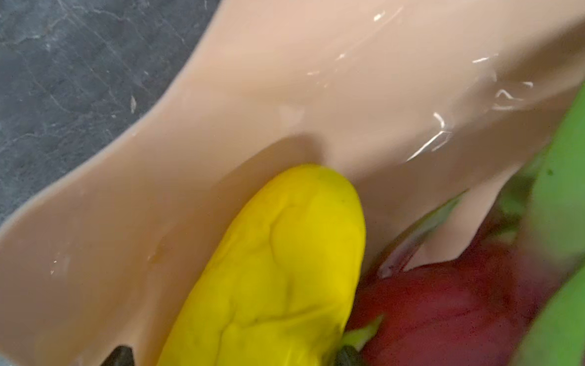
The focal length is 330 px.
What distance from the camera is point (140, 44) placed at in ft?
0.394

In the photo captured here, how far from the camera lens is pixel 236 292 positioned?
0.313 ft

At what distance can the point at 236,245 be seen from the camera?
10.0 cm

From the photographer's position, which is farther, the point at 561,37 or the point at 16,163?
the point at 16,163

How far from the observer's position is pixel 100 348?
101 millimetres

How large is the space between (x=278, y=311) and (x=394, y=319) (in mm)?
42

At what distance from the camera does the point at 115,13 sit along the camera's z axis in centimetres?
11.5

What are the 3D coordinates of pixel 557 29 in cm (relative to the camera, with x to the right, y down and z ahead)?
(5.8, -3.3, 8.8)

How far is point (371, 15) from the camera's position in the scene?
0.090 m

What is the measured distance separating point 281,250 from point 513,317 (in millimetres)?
64

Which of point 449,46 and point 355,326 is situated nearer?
point 449,46

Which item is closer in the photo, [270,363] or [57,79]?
[270,363]

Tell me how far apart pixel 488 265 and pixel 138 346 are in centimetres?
11.8

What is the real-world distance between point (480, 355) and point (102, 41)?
0.507 feet

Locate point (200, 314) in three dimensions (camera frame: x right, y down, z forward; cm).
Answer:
(-2.7, 3.6, 9.4)

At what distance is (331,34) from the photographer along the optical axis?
8.9cm

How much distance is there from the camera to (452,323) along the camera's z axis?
10.8cm

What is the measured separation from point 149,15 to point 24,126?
6.5 cm

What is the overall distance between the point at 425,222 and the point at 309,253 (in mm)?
63

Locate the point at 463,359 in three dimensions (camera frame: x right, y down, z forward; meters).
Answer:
(0.045, 0.045, 0.101)

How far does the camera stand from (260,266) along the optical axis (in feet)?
0.319
